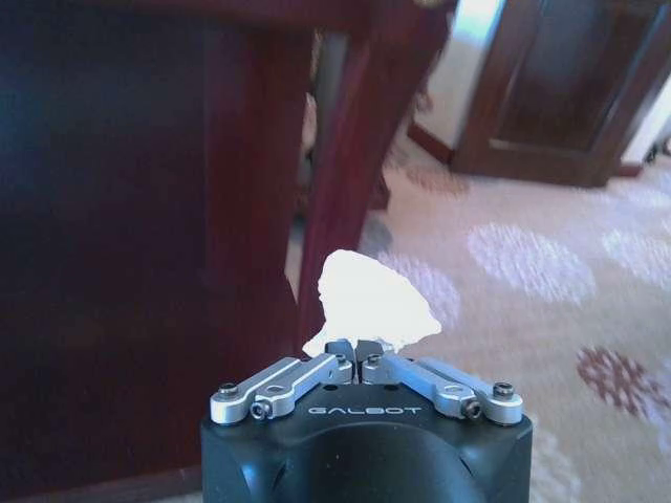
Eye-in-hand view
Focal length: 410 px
Q1. Could you estimate how far the spot at pixel 51,363 is from the camera? Answer in m.
A1. 0.65 metres, roughly.

Q2. Determine whether the spot at pixel 652,371 is positioned farther from the camera than the spot at pixel 521,205.
A2. no

Q3. distance camera the spot at pixel 100,347
Answer in m.
A3. 0.69 metres or so.

